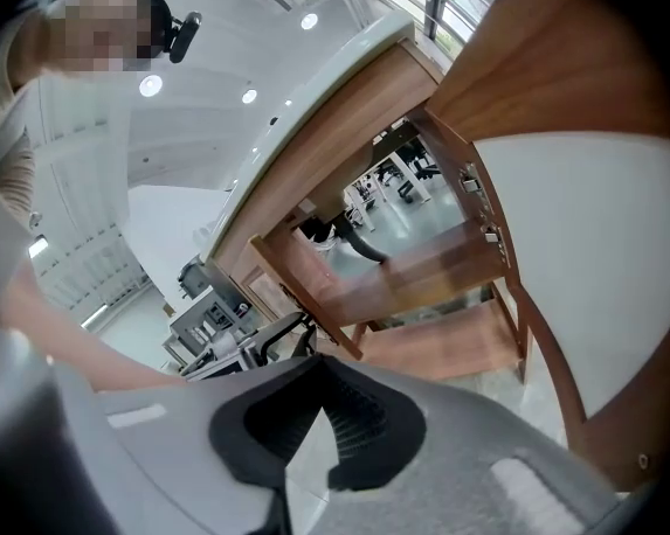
Pixel (x=423, y=377) is less than 26 cm from camera, true? True or false?
Answer:
False
From the viewpoint of this shot, is the shelf at pixel (x=441, y=269) under 23 cm away? True or false?
Answer:
False
